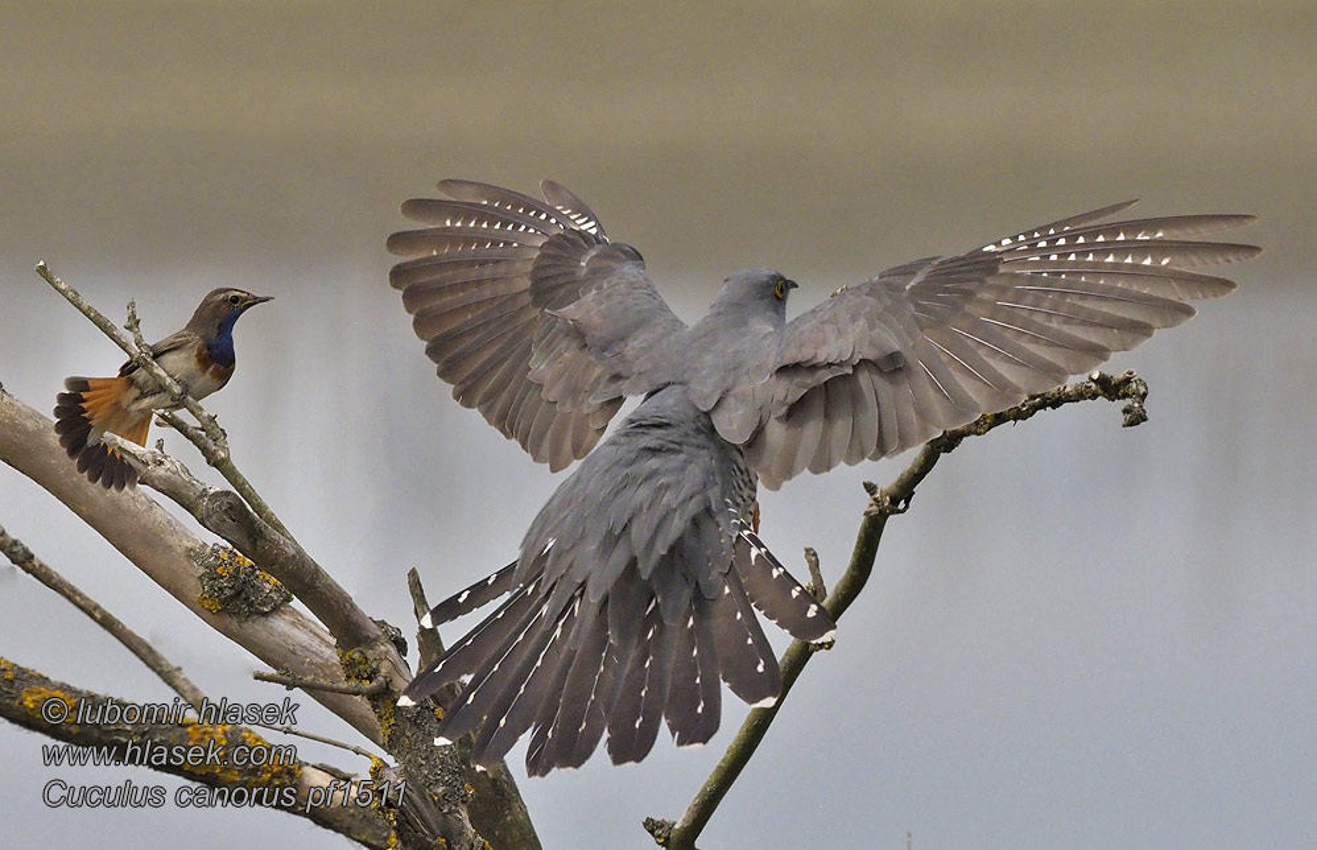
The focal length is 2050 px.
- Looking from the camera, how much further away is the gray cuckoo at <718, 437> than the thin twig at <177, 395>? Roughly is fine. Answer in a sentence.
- In this image, the gray cuckoo at <718, 437> is behind the thin twig at <177, 395> by roughly 21 centimeters.
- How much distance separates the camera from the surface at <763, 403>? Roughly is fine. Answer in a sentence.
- The z-distance from the camera to the surface at <763, 403> is 121 centimeters.
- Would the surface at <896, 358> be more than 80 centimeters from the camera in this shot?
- yes
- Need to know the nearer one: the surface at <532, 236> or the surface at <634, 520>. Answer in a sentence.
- In the comparison between the surface at <532, 236> and the surface at <634, 520>, the closer to the camera is the surface at <634, 520>.
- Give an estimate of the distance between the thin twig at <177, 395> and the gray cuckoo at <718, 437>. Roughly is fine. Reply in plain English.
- Straight-line distance, the thin twig at <177, 395> to the gray cuckoo at <718, 437>: 35 centimeters.
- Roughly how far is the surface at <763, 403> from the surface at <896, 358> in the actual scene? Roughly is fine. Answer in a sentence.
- The distance separating the surface at <763, 403> and the surface at <896, 358> is roughly 8 centimeters.
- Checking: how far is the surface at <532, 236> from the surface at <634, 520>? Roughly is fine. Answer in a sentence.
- The surface at <532, 236> and the surface at <634, 520> sit about 44 centimeters from each other.
